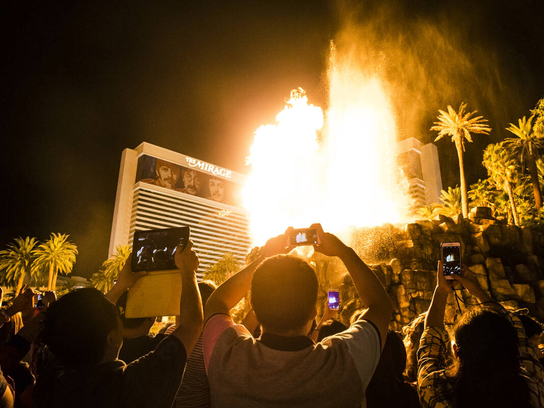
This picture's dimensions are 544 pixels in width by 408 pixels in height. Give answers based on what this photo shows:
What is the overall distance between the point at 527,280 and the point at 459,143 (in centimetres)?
2579

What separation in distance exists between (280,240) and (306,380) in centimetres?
126

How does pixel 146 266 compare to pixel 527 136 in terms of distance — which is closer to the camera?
pixel 146 266

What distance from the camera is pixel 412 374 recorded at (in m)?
4.21

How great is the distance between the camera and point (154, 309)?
2720 millimetres

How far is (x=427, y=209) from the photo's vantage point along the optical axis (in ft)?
164

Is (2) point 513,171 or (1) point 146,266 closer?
(1) point 146,266

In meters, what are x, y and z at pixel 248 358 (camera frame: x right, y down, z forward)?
(-0.13, 0.83, 2.02)

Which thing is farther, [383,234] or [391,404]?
[383,234]

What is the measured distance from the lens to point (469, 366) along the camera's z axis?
2421 millimetres

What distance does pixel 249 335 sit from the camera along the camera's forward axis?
2.23 meters

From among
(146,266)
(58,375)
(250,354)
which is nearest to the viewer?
(250,354)

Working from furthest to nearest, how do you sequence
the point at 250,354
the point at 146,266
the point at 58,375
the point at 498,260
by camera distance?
the point at 498,260 → the point at 146,266 → the point at 58,375 → the point at 250,354

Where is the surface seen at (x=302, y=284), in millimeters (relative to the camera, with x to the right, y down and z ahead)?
(174, 462, 2150)

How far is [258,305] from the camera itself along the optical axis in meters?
2.15

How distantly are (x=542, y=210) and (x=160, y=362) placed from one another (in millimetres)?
46328

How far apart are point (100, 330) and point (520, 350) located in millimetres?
2914

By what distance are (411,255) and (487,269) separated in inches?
191

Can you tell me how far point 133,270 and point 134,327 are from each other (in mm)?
1028

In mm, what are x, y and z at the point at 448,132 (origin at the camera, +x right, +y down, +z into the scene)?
(22401, -9078, 47181)

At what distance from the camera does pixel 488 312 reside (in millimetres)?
2504

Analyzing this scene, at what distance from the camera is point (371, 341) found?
2130mm

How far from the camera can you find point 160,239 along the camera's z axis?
298 cm
